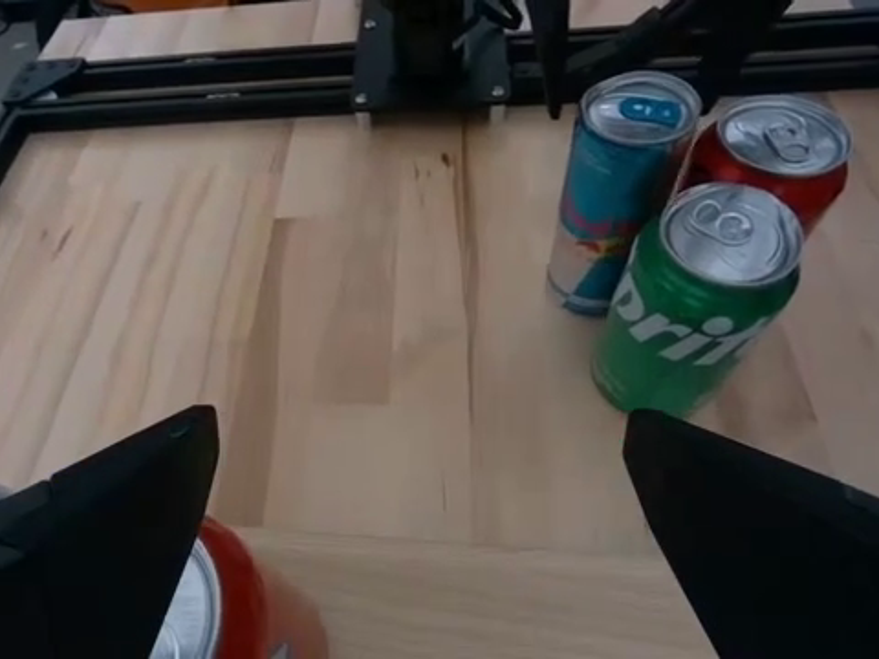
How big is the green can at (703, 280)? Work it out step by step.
True size ≈ 12.5 cm
Edge pixels: (608, 398), (772, 196)
Apparent size = sqrt((772 - 608)^2 + (398 - 196)^2) = 260 px
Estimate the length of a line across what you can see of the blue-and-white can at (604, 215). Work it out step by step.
True size ≈ 13.8 cm
Edge pixels: (573, 311), (653, 71)
Apparent size = sqrt((653 - 573)^2 + (311 - 71)^2) = 253 px
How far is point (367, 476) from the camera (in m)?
0.324
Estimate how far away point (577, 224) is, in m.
0.312
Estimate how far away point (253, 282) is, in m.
0.407
